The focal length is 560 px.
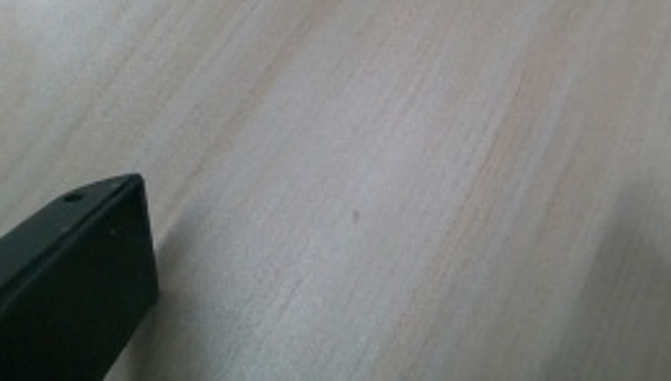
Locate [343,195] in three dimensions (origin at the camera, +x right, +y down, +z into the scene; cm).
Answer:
(0.2, 0.1, 10.7)

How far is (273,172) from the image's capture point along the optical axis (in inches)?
4.33

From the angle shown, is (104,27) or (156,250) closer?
(156,250)

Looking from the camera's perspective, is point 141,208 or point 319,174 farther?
point 319,174

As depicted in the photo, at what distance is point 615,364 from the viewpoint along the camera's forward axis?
92mm

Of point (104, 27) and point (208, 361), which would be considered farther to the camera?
point (104, 27)

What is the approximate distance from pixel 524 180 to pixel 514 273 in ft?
0.061

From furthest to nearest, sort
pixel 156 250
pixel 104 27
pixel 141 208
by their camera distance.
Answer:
pixel 104 27 > pixel 156 250 > pixel 141 208

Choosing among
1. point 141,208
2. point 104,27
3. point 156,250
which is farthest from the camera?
point 104,27

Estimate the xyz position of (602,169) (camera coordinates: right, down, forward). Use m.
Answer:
(0.052, -0.004, 0.106)

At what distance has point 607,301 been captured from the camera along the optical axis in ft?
0.315

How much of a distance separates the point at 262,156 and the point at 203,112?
0.054ft

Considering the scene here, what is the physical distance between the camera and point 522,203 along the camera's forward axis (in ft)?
0.342

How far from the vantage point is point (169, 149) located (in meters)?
0.113

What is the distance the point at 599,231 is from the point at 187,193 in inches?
3.04

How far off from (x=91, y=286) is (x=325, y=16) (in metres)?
0.078

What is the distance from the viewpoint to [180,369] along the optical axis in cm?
9.6

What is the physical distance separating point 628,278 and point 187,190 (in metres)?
0.082

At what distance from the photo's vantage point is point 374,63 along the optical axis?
11.9cm

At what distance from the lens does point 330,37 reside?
0.122m

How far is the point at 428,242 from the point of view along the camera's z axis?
10.2 centimetres

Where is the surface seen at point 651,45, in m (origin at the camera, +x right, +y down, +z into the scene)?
(0.069, -0.032, 0.116)

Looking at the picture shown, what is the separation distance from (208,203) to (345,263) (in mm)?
29
